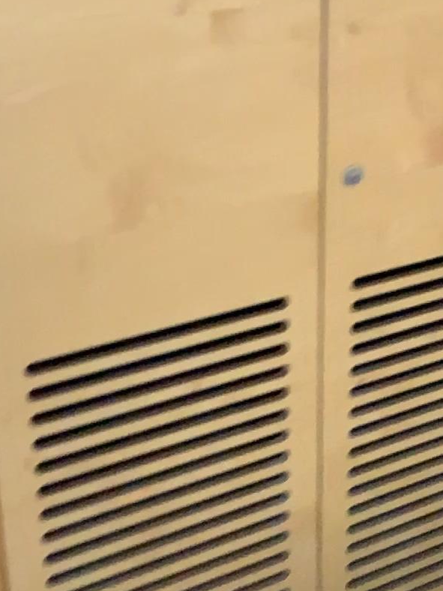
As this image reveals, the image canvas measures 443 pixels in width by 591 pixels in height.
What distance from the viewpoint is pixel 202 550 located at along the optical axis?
1.82 m

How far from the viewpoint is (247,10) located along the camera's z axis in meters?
1.56

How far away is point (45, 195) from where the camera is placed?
4.90 feet

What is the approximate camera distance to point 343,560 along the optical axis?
199 centimetres

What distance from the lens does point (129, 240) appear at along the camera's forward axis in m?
1.58

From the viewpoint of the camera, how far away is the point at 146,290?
1623 millimetres

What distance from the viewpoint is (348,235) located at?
1777 mm

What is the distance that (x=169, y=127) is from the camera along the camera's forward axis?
156 cm

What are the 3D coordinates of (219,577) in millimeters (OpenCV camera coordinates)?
(-3, 441, 1861)

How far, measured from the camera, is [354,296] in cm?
183
